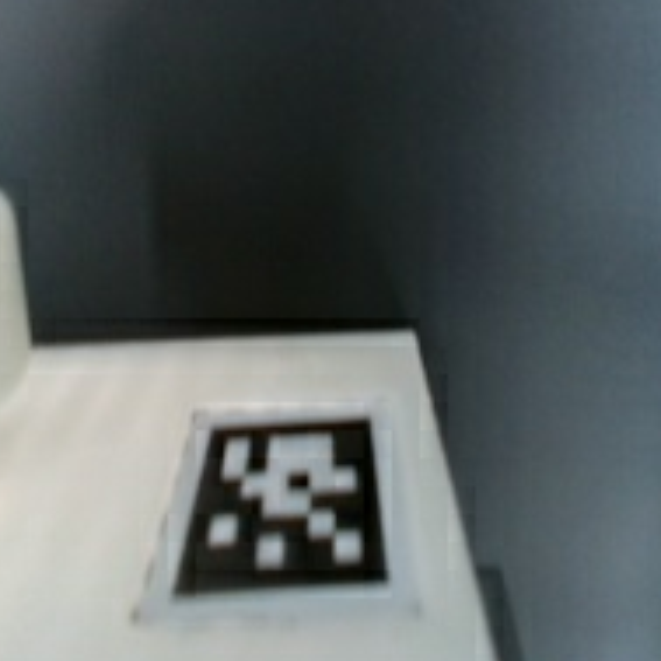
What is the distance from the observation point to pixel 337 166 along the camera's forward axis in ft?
0.288

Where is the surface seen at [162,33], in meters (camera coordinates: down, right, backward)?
(-0.026, -0.026, -0.085)

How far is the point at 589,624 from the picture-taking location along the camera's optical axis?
0.333ft

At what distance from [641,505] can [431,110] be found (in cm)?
5.4

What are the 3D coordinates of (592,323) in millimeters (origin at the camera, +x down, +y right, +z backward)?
(-1, 43, -91)

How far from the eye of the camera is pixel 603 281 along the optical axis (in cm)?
8.9

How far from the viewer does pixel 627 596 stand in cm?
10.0

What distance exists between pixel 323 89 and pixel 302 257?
0.016m

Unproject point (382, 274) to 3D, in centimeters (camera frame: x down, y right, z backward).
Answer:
(-0.5, 0.9, -9.1)

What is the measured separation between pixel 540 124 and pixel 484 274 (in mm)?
16

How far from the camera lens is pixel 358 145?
87 mm

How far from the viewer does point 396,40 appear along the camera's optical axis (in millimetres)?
84

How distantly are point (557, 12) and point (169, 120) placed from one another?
0.198 ft

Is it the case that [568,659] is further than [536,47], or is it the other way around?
[568,659]

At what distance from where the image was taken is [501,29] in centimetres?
8.3

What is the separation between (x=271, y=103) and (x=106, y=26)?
0.026 meters

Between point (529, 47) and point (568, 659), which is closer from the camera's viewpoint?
point (529, 47)

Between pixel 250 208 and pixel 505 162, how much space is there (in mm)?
41

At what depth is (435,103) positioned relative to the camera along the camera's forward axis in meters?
0.085

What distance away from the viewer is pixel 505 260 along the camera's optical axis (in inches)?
3.52
